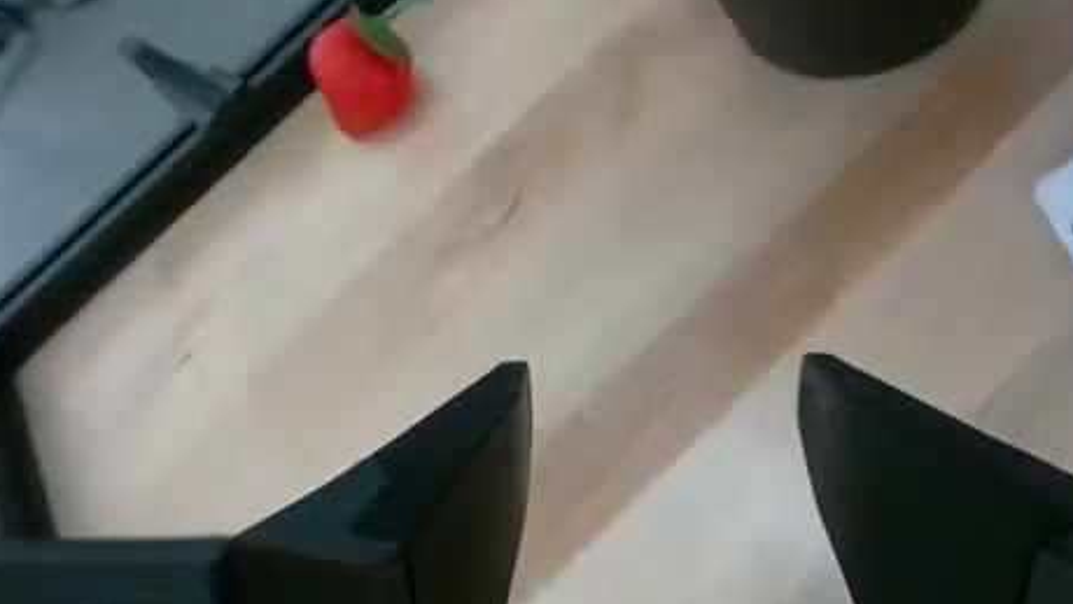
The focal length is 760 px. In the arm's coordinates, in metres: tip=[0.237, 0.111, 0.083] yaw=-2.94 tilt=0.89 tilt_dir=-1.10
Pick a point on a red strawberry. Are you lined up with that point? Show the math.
Red strawberry: pixel (362, 68)
Spot straight below the gripper: (753, 511)
Offset right in the picture ≈ -0.124 m
Offset up in the picture ≈ 0.158 m
Picture right, in the arm's axes = (cos(yaw), sin(yaw)) = (cos(-2.94), sin(-2.94)) = (-0.980, -0.200)
Picture up, in the arm's axes = (-sin(yaw), cos(yaw)) = (0.200, -0.980)
Move = offset right × picture right + offset up × picture up = -0.124 × (-0.980, -0.200) + 0.158 × (0.200, -0.980) = (0.153, -0.130) m
New position = tip + move = (0.237, 0.111) + (0.153, -0.130) = (0.390, -0.019) m
Distance to move = √(0.153² + (-0.130)²) = 0.201 m
Lined up (within 0.02 m)? 0.201 ≥ 0.02, so no
